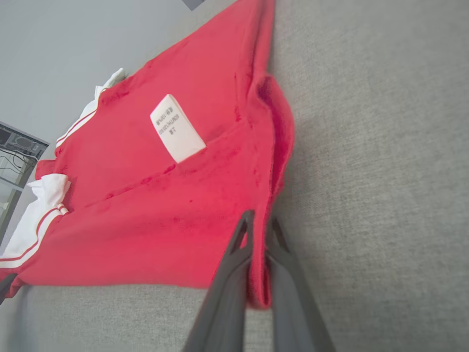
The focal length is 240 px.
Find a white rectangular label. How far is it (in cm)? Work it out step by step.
Pixel: (181, 140)
Edge pixels: (158, 104), (191, 155)
Size in pixels = sqrt((191 - 158)^2 + (155 - 104)^2) = 61 px
Physical size: about 3.2 cm
Depth = focal length * physical size / size in pixels = 240 * 3.2 / 61 = 12.6 cm
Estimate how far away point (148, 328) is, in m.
0.139
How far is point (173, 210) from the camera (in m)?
0.140
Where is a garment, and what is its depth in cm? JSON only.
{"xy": [142, 232], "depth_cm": 15.7}
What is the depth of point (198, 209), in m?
0.131
